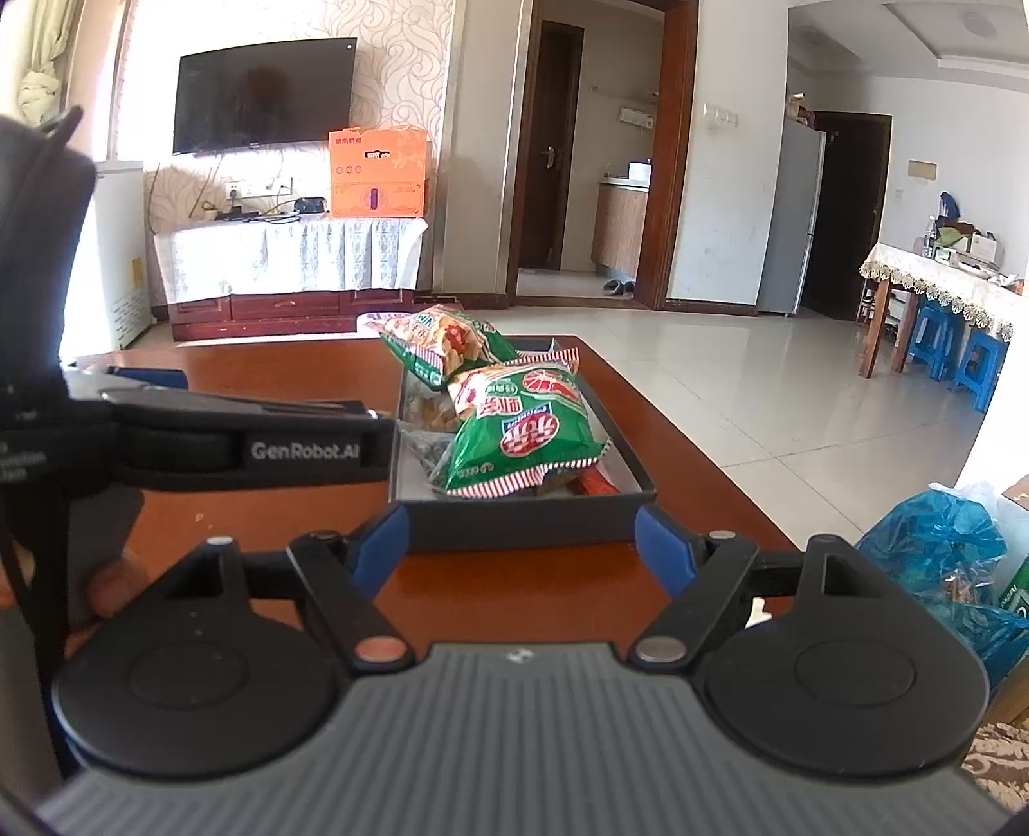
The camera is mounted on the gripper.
Width-wise, the green chip bag @ (x=527, y=427) comes in at 9.3 cm.
The camera is separated from the tray by 28.6 cm.
The photo places the green chip bag @ (x=527, y=427) at a depth of 30.2 cm.
